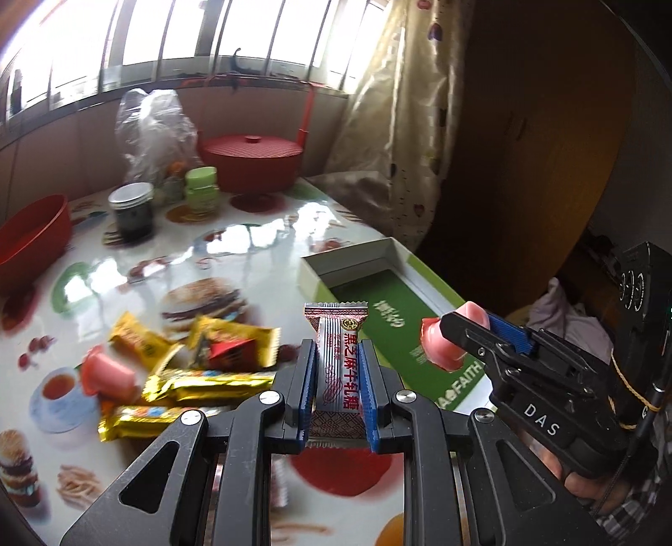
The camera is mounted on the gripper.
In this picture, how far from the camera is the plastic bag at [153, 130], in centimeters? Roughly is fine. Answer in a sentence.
The plastic bag at [153, 130] appears at a camera distance of 29 cm.
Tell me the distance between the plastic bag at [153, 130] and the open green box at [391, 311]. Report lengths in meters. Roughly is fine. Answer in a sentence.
The open green box at [391, 311] lies at a distance from the plastic bag at [153, 130] of about 0.45 m.
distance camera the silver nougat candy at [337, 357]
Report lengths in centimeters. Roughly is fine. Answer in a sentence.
The depth of the silver nougat candy at [337, 357] is 11 cm.
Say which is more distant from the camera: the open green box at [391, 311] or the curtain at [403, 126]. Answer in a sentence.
Given the open green box at [391, 311] and the curtain at [403, 126], the farther one from the lens is the curtain.
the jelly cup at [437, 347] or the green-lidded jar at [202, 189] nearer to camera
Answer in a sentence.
Checking the jelly cup at [437, 347] against the green-lidded jar at [202, 189], the one with less depth is the jelly cup.
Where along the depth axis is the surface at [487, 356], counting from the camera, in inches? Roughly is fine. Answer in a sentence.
In this image, the depth of the surface at [487, 356] is roughly 5 in.
